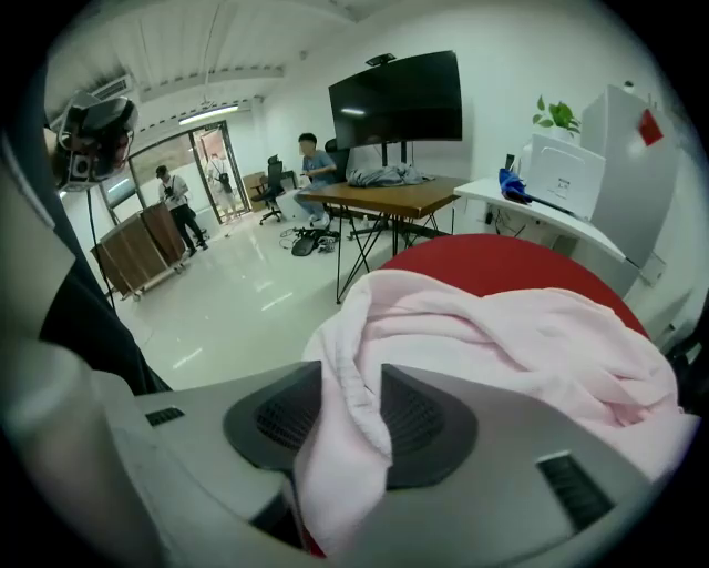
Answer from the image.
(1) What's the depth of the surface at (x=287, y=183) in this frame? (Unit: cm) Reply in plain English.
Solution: The estimated depth of the surface at (x=287, y=183) from the camera is 317 centimetres.
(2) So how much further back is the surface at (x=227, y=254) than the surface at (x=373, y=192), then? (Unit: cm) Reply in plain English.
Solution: The depth of the surface at (x=227, y=254) exceeds that of the surface at (x=373, y=192) by 153 centimetres.
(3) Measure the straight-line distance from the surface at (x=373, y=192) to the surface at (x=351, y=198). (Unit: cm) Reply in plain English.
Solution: As the crow flies, the surface at (x=373, y=192) to the surface at (x=351, y=198) is 10 centimetres.
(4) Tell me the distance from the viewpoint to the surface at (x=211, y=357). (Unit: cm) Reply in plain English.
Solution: The estimated depth of the surface at (x=211, y=357) from the camera is 91 centimetres.
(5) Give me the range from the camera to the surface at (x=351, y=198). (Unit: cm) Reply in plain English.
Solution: In camera coordinates, the surface at (x=351, y=198) has a depth of 53 centimetres.
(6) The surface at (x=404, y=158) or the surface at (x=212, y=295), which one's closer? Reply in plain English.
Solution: Of the surface at (x=212, y=295) and the surface at (x=404, y=158), the lower depth value goes to the surface at (x=404, y=158).
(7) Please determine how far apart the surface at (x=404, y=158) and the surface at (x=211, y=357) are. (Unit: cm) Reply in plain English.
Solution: A string stretched from the surface at (x=404, y=158) to the surface at (x=211, y=357) would measure 220 centimetres.
